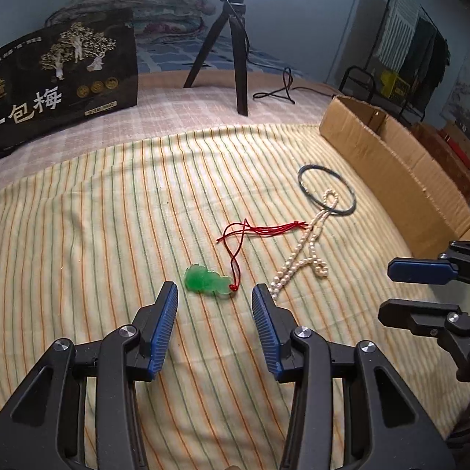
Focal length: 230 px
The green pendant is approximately 0.6 inches in width.
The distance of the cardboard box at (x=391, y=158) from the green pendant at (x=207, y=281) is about 8.7 inches.
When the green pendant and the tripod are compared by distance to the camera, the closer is the green pendant.
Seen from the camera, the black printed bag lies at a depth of 7.1 inches.
